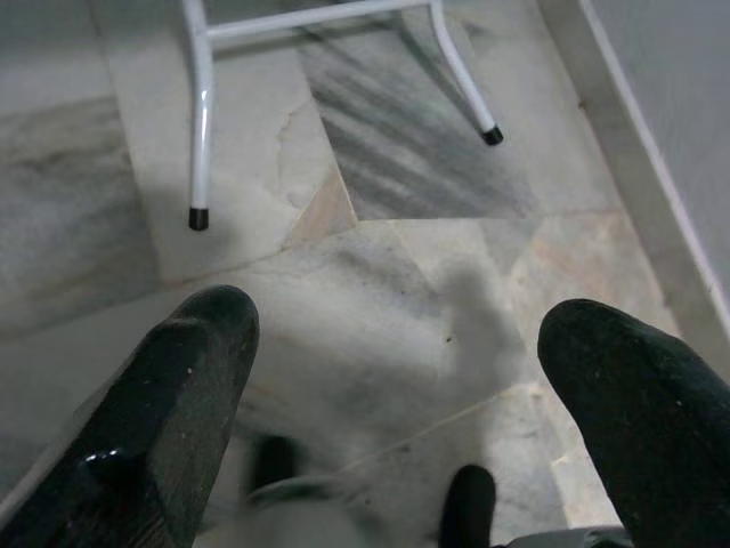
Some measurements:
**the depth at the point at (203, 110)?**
about 61.8 cm

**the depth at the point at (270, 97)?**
about 73.1 cm

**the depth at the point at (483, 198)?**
about 76.7 cm

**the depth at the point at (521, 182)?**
about 79.2 cm

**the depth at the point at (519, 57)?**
about 84.6 cm

